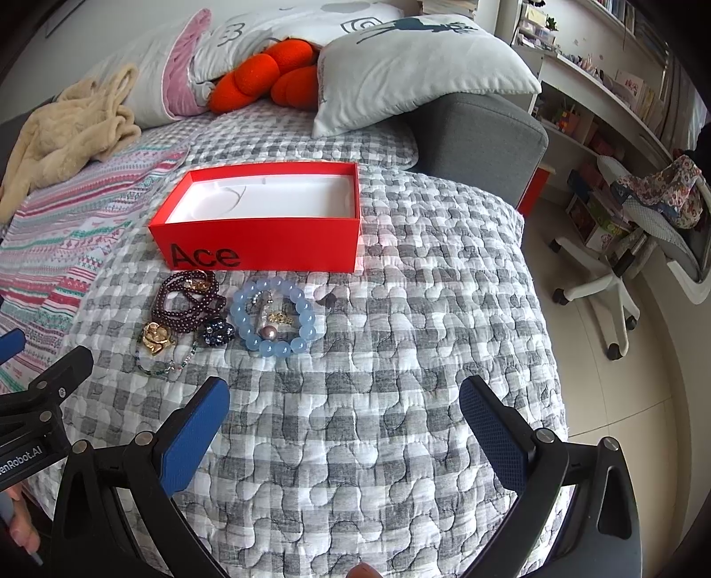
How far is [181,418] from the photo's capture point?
7.1 cm

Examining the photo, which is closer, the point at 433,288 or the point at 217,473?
the point at 217,473

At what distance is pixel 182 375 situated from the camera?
16.9 cm

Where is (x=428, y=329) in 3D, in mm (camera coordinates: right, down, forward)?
(63, 23, 205)

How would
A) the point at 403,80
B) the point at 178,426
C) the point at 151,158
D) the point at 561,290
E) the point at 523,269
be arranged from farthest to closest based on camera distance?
the point at 561,290
the point at 151,158
the point at 403,80
the point at 523,269
the point at 178,426

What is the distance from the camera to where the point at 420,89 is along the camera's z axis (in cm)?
31.3

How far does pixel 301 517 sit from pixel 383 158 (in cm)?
46.7

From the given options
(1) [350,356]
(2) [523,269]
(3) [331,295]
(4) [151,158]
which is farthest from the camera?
(4) [151,158]

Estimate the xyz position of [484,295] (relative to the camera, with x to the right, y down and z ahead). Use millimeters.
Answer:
(127, -5, 231)

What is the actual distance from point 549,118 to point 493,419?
136.1 centimetres

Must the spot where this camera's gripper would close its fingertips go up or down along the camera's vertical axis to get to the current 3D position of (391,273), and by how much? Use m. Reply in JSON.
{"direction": "up", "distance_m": 0.060}

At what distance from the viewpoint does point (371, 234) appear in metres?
0.27

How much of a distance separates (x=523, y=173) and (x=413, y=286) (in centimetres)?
32.9

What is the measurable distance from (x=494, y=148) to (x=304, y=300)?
0.37 meters

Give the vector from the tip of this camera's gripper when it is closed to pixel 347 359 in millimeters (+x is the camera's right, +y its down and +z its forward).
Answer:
(-1, 4, 58)

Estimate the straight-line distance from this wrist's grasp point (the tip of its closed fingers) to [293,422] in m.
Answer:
0.06

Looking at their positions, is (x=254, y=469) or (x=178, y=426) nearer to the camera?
(x=178, y=426)

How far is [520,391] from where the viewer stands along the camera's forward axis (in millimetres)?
178

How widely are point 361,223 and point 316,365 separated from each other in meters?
0.16

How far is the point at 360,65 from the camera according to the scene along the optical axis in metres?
0.33

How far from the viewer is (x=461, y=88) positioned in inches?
11.33

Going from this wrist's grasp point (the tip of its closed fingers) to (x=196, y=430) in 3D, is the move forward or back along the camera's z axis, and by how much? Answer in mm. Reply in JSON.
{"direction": "back", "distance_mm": 55}

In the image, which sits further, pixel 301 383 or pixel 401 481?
pixel 301 383

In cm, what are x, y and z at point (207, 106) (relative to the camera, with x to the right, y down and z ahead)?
(-45.7, -63.0, 63.6)

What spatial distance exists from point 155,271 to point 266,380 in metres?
0.17

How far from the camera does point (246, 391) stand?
16.8 cm

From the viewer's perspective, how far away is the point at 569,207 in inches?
44.44
